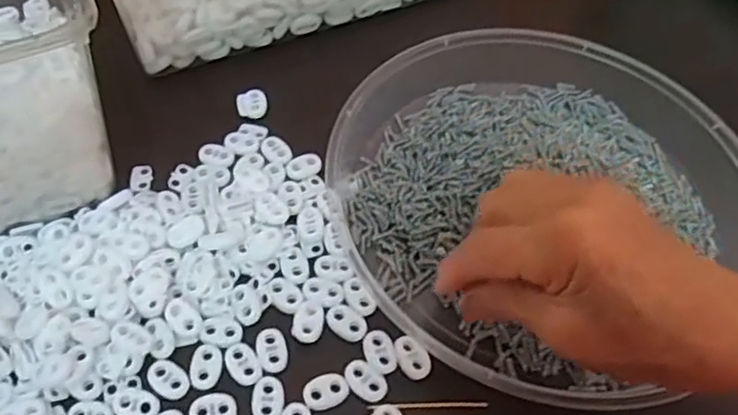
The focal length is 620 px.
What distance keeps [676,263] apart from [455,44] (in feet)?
0.69

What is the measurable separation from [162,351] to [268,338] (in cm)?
5.4

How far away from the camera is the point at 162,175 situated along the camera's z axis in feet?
1.22

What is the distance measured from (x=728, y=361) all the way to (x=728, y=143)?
0.19m

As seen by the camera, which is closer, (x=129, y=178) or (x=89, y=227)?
(x=89, y=227)

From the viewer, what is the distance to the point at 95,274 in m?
0.32

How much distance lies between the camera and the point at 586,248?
0.24 meters

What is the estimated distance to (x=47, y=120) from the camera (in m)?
0.28

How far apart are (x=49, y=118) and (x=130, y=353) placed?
123 millimetres

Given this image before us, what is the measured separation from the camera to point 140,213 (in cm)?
34.5

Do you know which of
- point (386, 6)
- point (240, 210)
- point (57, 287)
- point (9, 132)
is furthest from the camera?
point (386, 6)

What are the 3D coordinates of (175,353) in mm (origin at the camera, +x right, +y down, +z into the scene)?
(-99, 74, 311)

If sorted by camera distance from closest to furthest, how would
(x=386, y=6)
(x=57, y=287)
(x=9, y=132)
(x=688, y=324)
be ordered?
(x=688, y=324), (x=9, y=132), (x=57, y=287), (x=386, y=6)

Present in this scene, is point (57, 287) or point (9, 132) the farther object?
point (57, 287)

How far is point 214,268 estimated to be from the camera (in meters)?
0.33

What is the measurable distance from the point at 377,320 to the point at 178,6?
0.25 metres

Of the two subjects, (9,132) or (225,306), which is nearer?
(9,132)

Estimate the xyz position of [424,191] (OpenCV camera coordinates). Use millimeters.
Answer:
(31, -9, 369)

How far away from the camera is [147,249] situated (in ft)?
1.08

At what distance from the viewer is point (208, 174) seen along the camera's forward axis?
37.2 centimetres

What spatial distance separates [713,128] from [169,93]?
1.105ft

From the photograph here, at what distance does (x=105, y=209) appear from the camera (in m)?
0.34

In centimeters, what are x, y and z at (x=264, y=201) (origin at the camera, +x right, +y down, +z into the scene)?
(-6.1, -0.4, 35.5)
